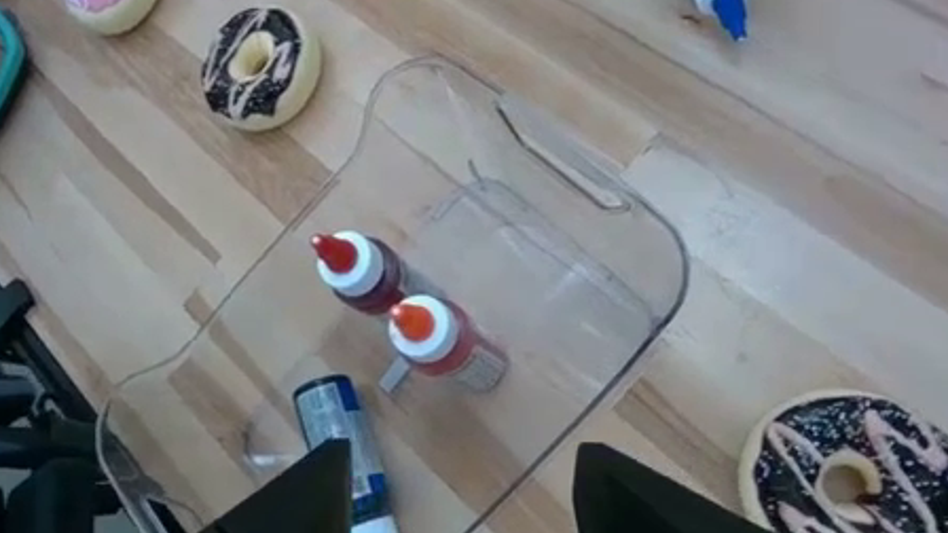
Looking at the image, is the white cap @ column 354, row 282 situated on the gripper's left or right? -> left
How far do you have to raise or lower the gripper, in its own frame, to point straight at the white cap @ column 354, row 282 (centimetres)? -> 2.4 centimetres down
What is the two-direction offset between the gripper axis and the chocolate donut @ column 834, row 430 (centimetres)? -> 17.6 centimetres right, then 7.9 centimetres down
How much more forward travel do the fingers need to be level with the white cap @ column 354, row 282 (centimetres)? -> 20.7 centimetres
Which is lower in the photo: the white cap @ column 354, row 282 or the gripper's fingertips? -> the gripper's fingertips
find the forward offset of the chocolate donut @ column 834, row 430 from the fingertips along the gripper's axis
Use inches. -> 6.7 inches
